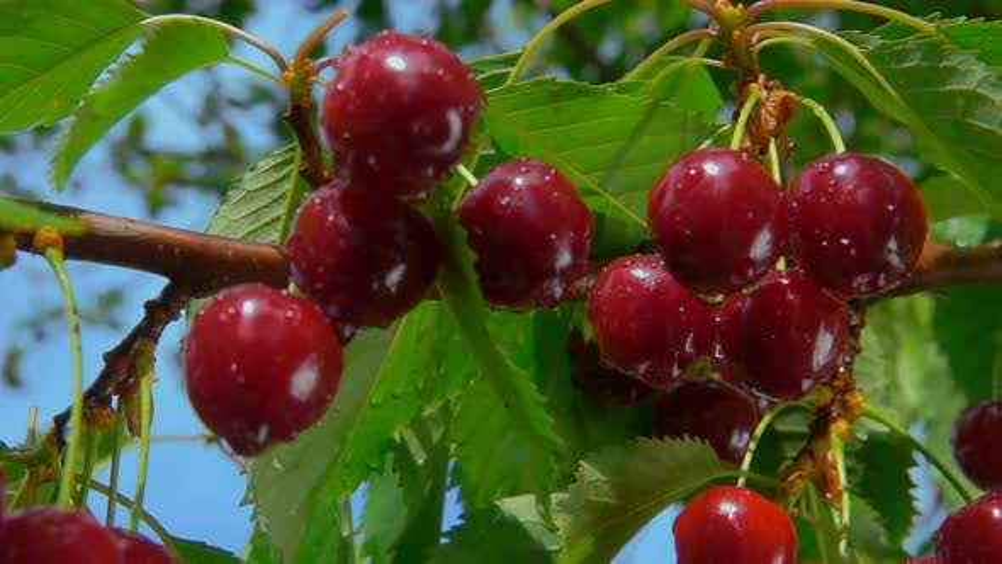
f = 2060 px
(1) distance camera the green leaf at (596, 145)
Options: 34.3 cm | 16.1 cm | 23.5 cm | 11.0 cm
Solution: 34.3 cm
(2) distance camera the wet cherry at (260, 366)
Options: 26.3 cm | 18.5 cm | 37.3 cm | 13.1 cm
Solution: 26.3 cm
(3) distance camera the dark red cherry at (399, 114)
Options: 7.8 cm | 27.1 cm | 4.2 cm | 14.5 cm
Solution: 27.1 cm
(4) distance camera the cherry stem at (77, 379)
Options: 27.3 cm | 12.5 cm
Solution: 27.3 cm
